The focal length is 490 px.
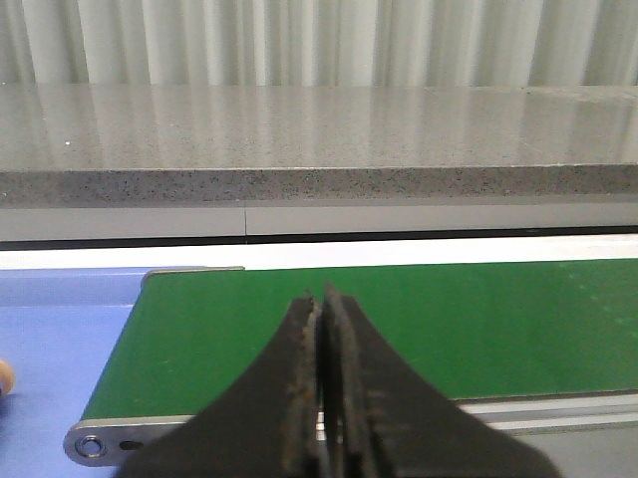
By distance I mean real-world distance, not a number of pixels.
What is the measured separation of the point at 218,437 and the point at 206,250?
0.515m

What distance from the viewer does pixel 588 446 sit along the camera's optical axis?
0.934 ft

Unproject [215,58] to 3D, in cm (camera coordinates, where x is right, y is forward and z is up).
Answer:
(-22.3, 105.4, 34.1)

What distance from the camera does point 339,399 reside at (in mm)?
93

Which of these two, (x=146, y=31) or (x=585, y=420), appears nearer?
(x=585, y=420)

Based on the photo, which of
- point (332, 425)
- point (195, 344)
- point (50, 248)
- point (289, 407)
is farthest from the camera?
point (50, 248)

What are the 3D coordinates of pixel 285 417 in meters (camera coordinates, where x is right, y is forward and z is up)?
(-0.005, 0.067, -0.027)

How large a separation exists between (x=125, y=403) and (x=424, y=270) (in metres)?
0.233

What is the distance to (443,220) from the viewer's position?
60.1 cm

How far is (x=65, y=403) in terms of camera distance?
347mm

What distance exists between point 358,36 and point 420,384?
103.6cm

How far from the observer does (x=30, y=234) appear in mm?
568

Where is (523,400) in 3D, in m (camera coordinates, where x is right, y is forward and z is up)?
(0.112, 0.270, -0.101)

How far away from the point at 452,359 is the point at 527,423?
0.167 ft

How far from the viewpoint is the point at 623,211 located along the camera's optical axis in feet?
2.022

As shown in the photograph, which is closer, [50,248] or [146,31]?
[50,248]

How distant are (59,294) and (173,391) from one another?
0.243 metres

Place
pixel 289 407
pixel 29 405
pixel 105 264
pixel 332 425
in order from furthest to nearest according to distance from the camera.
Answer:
pixel 105 264 → pixel 29 405 → pixel 332 425 → pixel 289 407

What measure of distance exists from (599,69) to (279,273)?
1013 millimetres

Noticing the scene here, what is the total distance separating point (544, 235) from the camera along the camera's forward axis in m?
0.622

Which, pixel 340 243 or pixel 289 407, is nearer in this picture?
pixel 289 407

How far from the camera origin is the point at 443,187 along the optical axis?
573mm

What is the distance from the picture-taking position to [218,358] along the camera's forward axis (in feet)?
0.970
